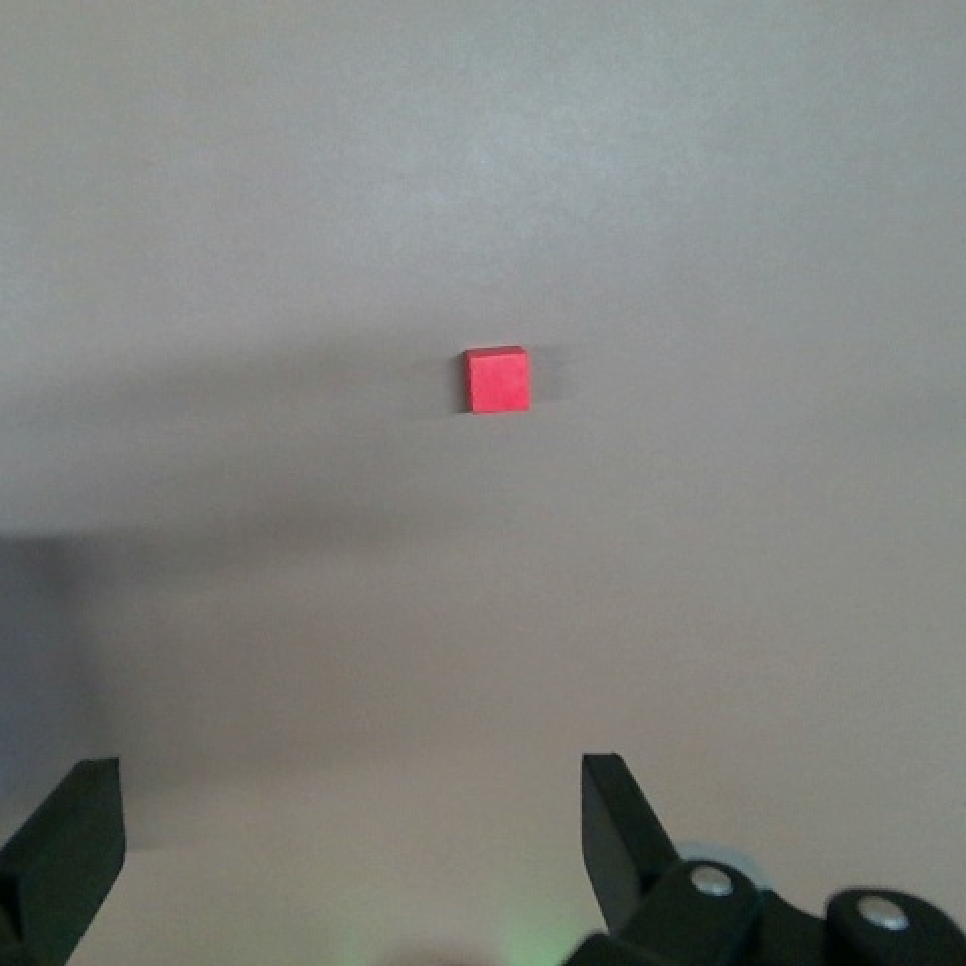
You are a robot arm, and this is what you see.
(1) on the wrist cam picture how far up or down is the small red cube @ (494, 379) from where the fingers aim
[centimetres]
Solution: up 8.8
(2) what sideways move puts the gripper in line with the small red cube @ (494, 379) (centimetres)?
Solution: right 6.7
(3) In gripper-forward terms, how far away is the small red cube @ (494, 379) from the tips (centimetres)? Digits only.
Solution: 31.8
